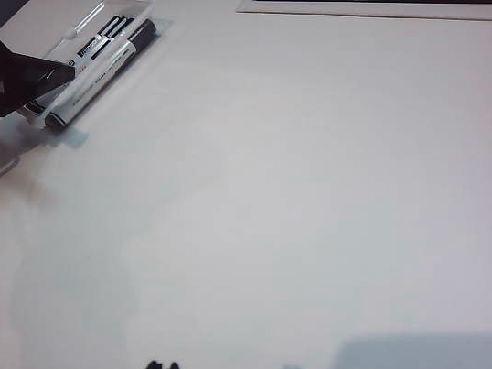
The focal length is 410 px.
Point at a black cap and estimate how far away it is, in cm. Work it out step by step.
Pixel: (143, 36)
Edge pixels: (134, 45), (154, 24)
Size in the image = √((154 - 134)² + (45 - 24)²) = 29 px
Real size ≈ 3.0 cm
Distance = focal length × real size / size in the image = 410 × 3.0 / 29 = 42.4 cm
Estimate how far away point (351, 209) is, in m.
0.23
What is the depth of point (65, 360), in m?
0.26
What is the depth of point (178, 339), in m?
0.23
